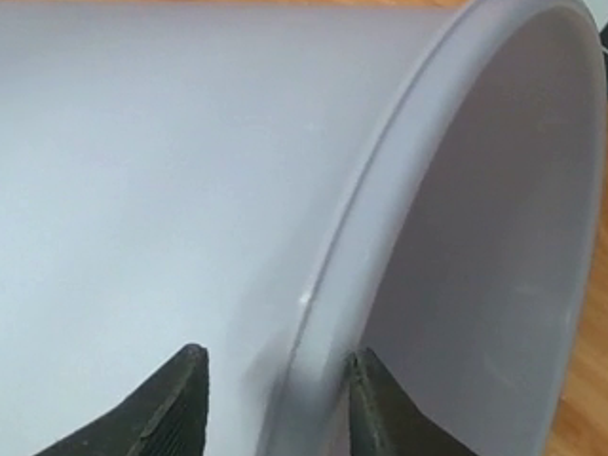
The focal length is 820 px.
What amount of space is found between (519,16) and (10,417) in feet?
0.47

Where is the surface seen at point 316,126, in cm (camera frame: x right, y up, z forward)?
(0.2, 2.0, 16.6)

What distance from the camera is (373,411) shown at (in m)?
0.11

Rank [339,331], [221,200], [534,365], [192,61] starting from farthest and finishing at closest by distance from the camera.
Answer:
[534,365] > [192,61] > [221,200] > [339,331]

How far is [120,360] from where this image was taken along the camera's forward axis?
0.550 ft

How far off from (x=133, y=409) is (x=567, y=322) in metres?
0.22

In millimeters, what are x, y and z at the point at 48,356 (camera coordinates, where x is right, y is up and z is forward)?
(-56, -28, 178)

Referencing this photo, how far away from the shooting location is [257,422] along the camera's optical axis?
0.15 meters

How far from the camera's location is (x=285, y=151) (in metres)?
0.17

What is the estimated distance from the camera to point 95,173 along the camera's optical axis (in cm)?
18.7

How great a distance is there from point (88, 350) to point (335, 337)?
2.33 inches

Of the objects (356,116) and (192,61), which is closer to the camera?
(356,116)

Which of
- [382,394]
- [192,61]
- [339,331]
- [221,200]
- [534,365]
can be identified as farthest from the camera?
[534,365]

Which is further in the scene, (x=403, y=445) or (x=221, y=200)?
(x=221, y=200)

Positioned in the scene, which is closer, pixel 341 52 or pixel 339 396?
pixel 339 396

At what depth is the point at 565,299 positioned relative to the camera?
0.955 feet

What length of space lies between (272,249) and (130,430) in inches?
2.42

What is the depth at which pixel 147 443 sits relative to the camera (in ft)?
0.32

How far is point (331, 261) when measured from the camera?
147mm

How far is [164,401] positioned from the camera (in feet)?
0.36

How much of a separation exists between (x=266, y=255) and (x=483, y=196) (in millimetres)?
134

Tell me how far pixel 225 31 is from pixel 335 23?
29 mm

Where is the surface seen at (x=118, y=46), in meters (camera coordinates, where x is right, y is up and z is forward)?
(-0.049, 0.048, 0.217)
